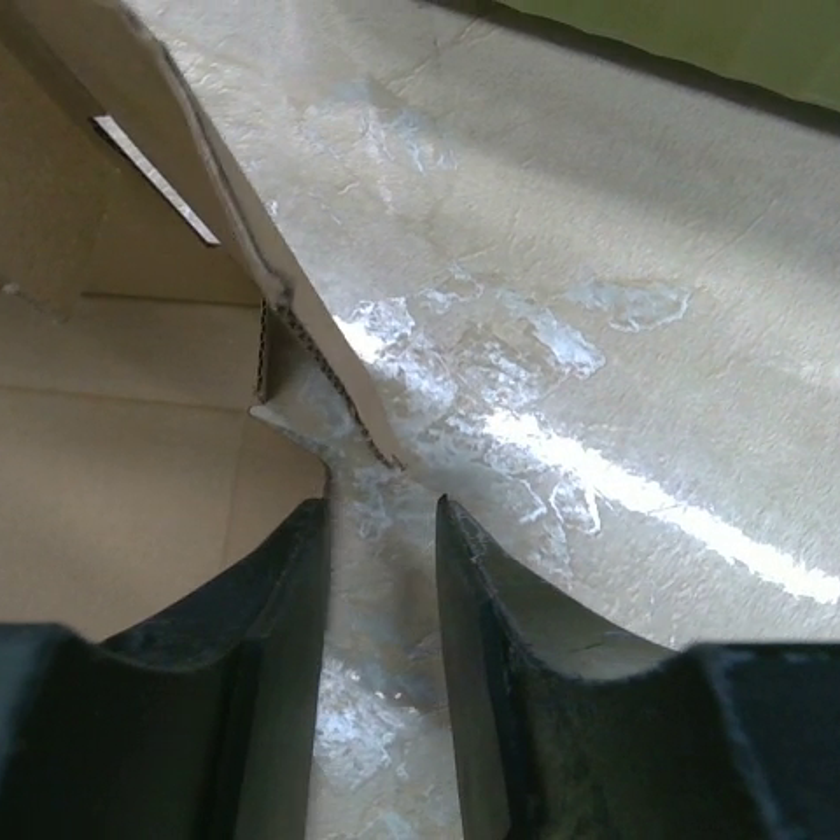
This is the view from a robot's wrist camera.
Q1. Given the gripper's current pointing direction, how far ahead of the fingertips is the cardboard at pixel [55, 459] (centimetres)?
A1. 4.0 centimetres

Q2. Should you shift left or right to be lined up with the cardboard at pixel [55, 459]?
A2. Left

